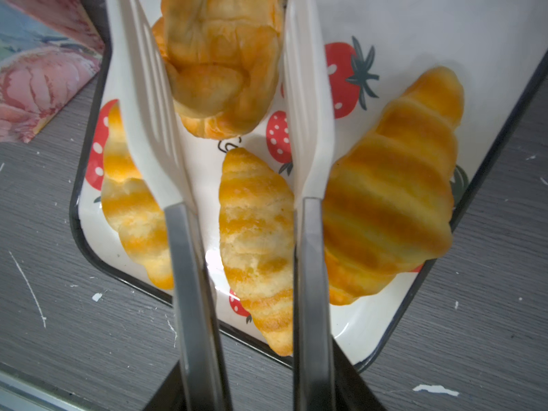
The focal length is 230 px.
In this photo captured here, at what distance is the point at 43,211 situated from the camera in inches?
8.02

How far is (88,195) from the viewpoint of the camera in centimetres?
18.2

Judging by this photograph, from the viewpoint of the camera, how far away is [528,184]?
163 mm

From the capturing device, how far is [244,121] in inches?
4.66

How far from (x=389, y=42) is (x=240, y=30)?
0.345ft

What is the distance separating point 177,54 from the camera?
0.10 m

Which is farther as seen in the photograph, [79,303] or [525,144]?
[79,303]

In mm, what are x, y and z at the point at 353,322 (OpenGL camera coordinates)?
(62, -85, -180)

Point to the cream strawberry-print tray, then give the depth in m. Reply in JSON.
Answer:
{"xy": [448, 28], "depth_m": 0.151}

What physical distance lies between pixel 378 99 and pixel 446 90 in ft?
0.12

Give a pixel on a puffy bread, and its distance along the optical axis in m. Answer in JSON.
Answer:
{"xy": [223, 71], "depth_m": 0.107}

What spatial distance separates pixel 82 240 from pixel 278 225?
17.0cm

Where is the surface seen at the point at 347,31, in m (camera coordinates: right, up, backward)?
(0.049, 0.108, -0.156)

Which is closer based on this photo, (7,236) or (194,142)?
(194,142)

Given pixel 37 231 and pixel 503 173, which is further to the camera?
pixel 37 231

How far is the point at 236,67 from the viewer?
0.362 feet

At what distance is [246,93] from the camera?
0.11 metres

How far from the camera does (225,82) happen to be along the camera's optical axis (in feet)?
0.35

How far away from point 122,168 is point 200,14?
0.331 ft
